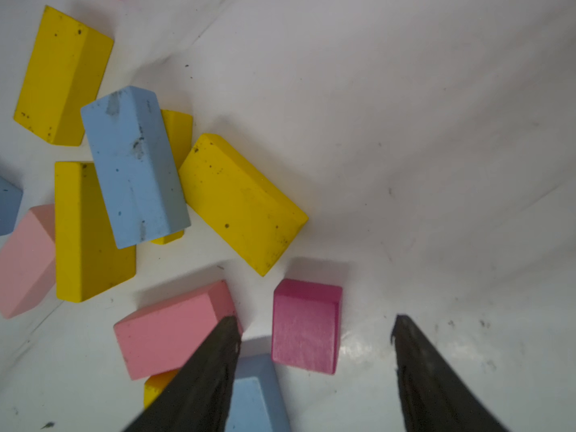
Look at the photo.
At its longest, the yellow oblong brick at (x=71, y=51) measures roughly 6.0 cm.
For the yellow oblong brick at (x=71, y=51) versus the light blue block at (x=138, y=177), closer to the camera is the light blue block.
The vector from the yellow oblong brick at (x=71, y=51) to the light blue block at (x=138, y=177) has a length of 8.0 cm.
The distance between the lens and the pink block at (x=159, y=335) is 13.5 cm.
